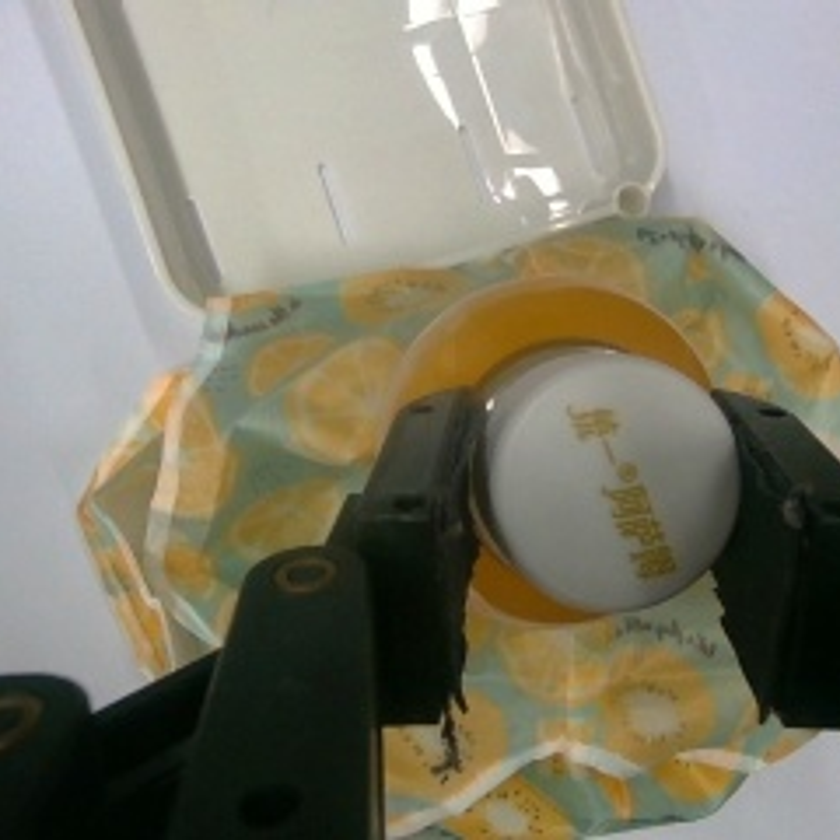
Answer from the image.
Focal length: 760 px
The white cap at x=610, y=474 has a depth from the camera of 9.1 centimetres.
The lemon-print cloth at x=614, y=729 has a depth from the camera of 26.7 centimetres.
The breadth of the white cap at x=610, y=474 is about 3.1 centimetres.
